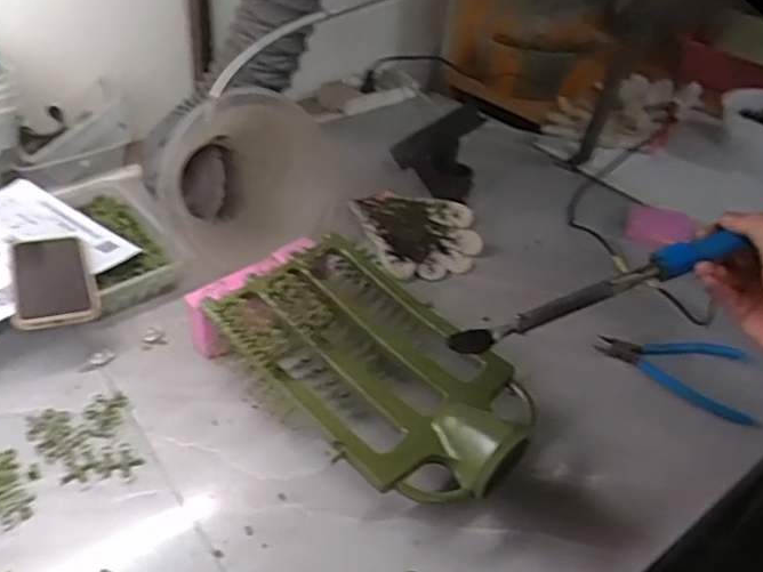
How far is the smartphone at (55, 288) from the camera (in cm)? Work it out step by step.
Opposite edges: (55, 236), (55, 326)
Actual span across the view ≈ 9.7 cm
Span in pixels = 326 - 236 = 90 px
Focal length ≈ 640 px
Distance from the camera = focal length * actual span / span in pixels = 640 * 9.7 / 90 = 69.0 cm
